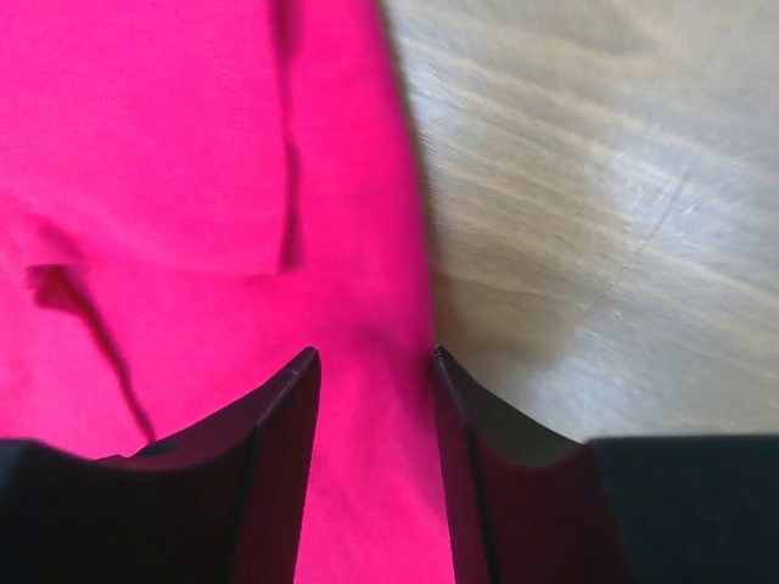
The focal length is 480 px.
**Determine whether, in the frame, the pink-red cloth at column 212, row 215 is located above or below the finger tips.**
above

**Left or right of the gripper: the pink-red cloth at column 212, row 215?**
left

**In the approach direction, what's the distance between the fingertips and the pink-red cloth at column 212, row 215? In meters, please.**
0.048

